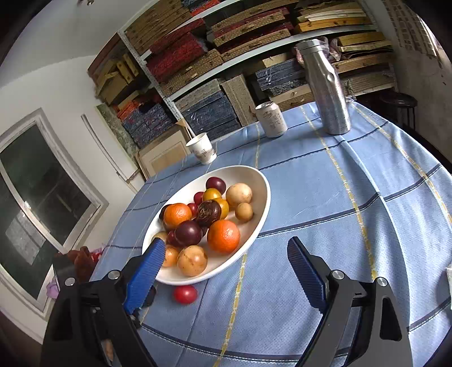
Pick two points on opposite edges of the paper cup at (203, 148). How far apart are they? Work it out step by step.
Real span ≈ 6.2 cm
Opposite edges: (195, 156), (210, 142)
Span in pixels = sqrt((210 - 195)^2 + (156 - 142)^2) = 21 px
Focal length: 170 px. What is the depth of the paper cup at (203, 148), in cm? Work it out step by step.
Depth = focal length * real span / span in pixels = 170 * 6.2 / 21 = 50.2 cm
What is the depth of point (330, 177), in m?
0.242
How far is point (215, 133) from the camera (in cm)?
138.5
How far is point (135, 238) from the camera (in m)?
0.418
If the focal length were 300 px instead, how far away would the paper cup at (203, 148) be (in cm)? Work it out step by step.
Depth = focal length * real span / span in pixels = 300 * 6.2 / 21 = 88.6 cm
